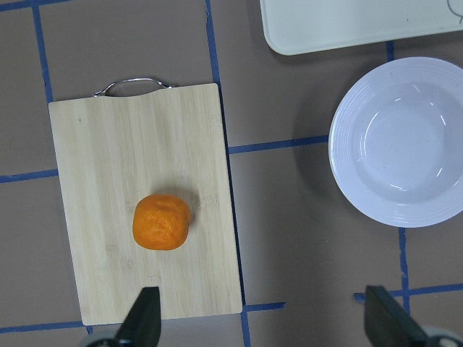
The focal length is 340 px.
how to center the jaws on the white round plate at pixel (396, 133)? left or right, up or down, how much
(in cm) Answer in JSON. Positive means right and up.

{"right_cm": 21.0, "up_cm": 8.0}

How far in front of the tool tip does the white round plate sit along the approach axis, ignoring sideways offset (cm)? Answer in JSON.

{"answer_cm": 31.7}

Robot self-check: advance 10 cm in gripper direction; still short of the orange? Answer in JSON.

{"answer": true}

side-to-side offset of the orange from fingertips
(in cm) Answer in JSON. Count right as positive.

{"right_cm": -10.2}

